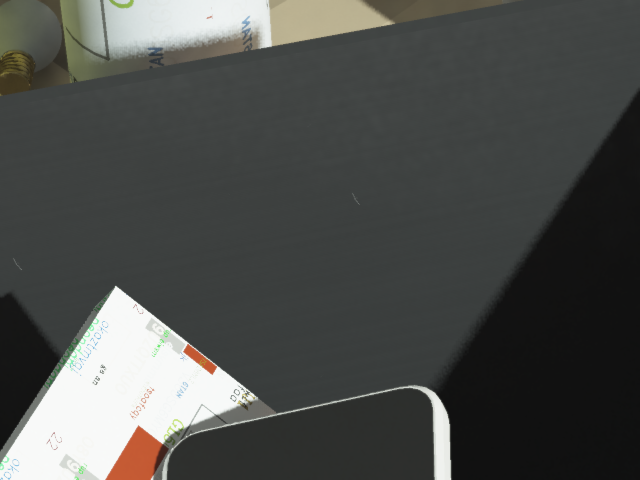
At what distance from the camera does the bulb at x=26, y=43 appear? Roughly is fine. 106 cm
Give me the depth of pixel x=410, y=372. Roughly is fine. 82 cm
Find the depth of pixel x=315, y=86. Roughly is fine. 74 cm
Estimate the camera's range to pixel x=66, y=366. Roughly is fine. 69 cm
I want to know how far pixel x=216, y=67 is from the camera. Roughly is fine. 73 cm
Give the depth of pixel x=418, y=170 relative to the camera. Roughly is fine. 77 cm
